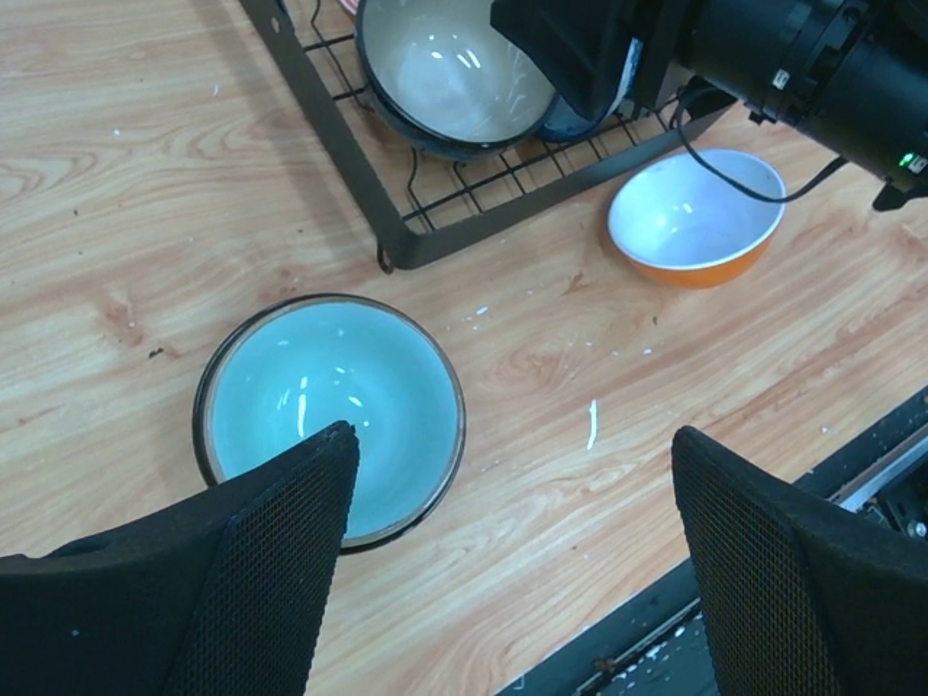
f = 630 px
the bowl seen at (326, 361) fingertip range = 203 mm
